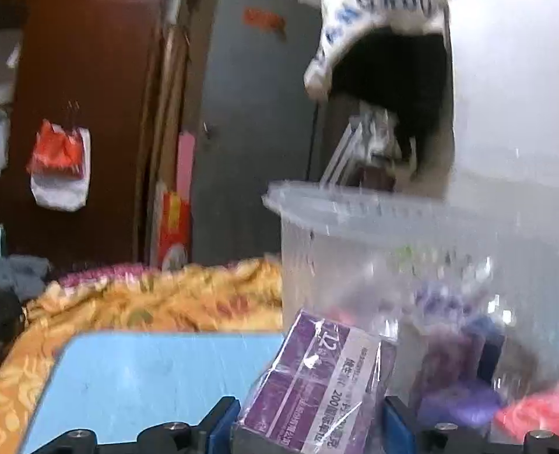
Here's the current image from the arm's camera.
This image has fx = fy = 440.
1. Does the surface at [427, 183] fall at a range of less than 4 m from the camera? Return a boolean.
True
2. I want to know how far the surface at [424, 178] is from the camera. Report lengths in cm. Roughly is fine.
155 cm
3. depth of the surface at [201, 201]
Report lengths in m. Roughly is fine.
2.76 m
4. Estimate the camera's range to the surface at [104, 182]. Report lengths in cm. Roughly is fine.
228 cm
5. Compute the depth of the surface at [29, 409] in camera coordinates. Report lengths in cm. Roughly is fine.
61 cm
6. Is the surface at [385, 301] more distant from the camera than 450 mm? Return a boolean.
False
